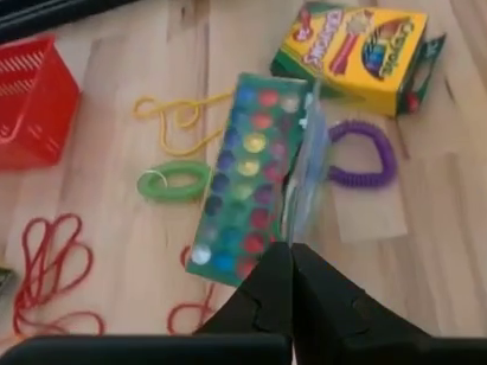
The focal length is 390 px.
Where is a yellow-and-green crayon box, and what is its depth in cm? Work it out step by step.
Position in the image: (351, 46)
Opposite edges: (286, 34), (415, 67)
Apparent size = √((415 - 286)² + (67 - 34)²) = 133 px
Actual size ≈ 9.9 cm
Depth = focal length · actual size / apparent size = 390 · 9.9 / 133 = 29.0 cm
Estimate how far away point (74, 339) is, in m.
0.04
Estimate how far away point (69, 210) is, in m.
0.32
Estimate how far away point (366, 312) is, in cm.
6.6
